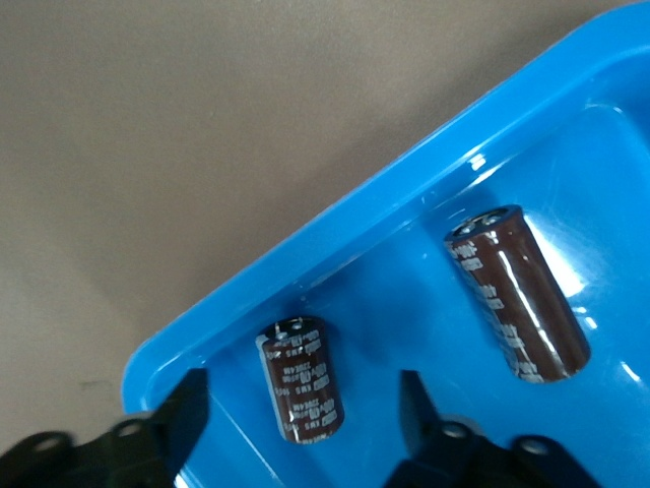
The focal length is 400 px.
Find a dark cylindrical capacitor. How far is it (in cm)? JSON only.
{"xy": [544, 346], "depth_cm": 13.7}
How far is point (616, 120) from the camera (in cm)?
14.0
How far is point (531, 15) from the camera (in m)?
0.14
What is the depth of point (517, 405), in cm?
17.0
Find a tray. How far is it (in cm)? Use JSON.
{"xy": [554, 142], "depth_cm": 14.5}
